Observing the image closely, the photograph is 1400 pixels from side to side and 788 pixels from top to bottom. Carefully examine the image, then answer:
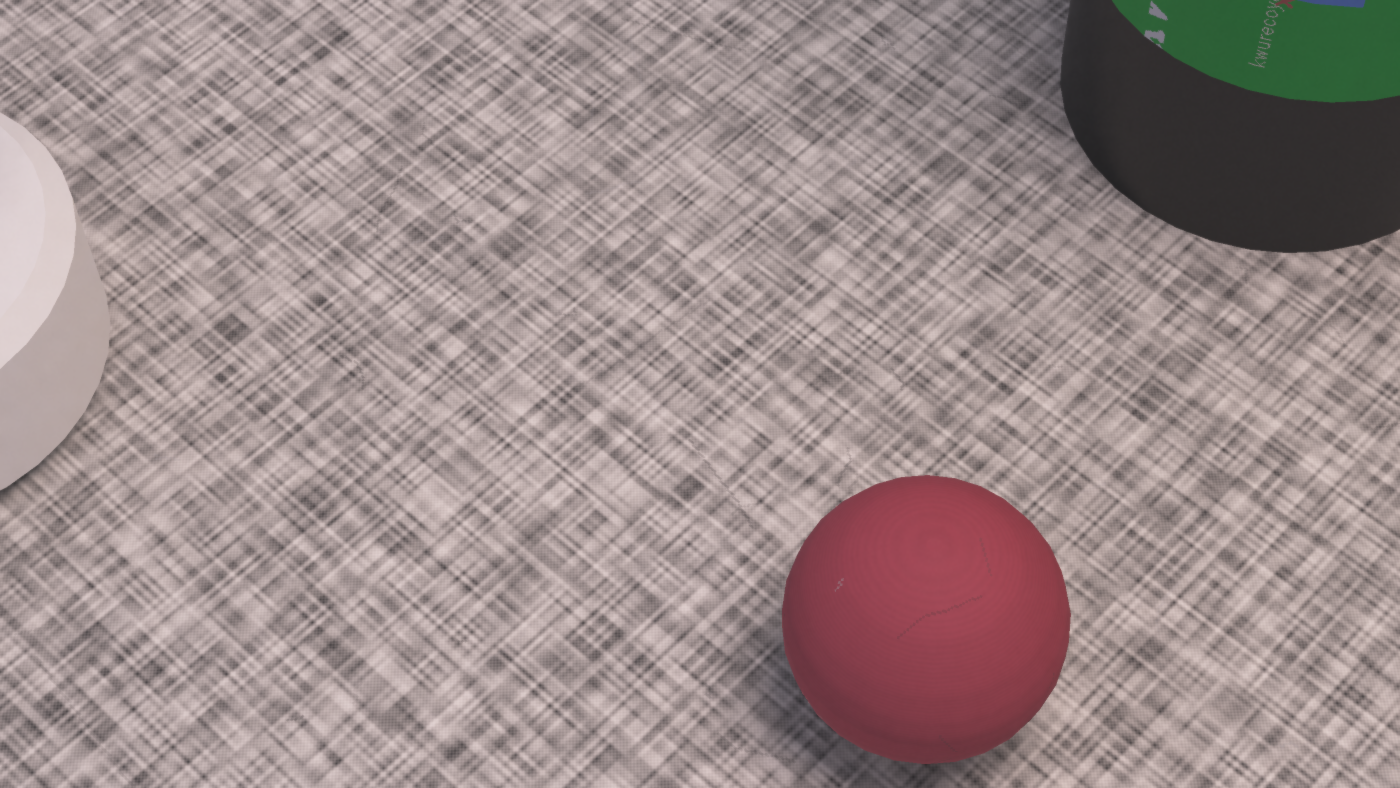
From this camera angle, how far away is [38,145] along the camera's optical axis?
0.421 meters

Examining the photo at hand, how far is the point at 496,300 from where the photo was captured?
1.448 feet

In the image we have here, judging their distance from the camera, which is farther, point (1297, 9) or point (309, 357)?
point (309, 357)

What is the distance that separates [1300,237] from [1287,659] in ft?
0.266

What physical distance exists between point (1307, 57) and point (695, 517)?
122 mm

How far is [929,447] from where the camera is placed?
0.423 meters

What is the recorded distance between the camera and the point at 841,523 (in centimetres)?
37.1

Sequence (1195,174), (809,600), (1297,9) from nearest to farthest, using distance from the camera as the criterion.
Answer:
(809,600), (1297,9), (1195,174)

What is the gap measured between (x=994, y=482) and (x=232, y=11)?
0.173 meters

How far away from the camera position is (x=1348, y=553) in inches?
16.15

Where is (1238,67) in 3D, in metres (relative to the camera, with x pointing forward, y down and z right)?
(0.410, -0.053, 0.087)

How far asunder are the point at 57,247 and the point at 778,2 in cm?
14.7

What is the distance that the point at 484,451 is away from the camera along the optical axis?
0.424 m

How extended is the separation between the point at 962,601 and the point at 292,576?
115 mm

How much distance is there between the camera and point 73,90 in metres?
0.470

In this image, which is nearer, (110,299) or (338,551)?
(338,551)

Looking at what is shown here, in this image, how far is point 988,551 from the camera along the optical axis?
1.192 ft

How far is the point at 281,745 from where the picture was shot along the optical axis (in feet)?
1.292

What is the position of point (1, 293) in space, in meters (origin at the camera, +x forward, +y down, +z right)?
(0.400, -0.016, -0.110)

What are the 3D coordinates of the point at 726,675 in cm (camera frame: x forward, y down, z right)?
(39.9, 4.4, 0.4)

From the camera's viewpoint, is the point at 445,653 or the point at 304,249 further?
the point at 304,249

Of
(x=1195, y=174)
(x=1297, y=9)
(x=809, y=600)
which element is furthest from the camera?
(x=1195, y=174)

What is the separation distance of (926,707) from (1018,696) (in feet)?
0.046
